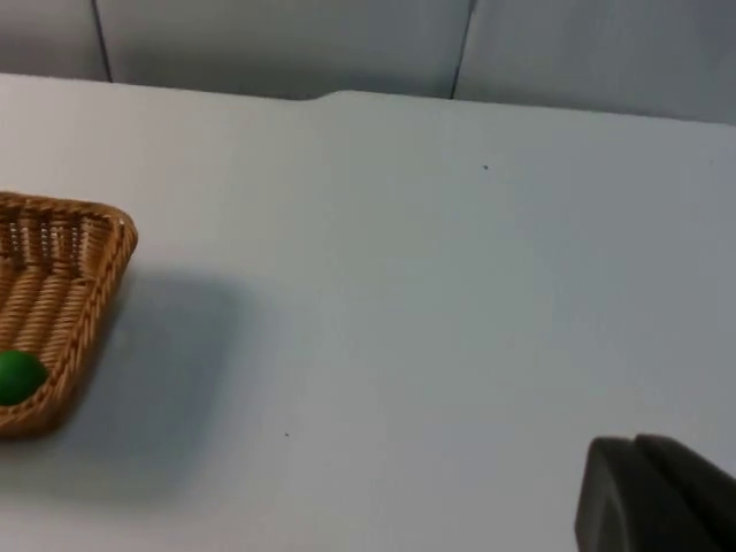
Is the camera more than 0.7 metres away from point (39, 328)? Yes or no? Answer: no
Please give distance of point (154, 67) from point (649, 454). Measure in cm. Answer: 81.0 centimetres
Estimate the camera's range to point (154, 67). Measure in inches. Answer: 31.9 inches
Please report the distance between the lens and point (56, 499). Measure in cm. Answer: 45.9 centimetres
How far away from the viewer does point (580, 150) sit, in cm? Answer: 76.2 centimetres
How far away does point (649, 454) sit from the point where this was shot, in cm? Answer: 11.0 centimetres
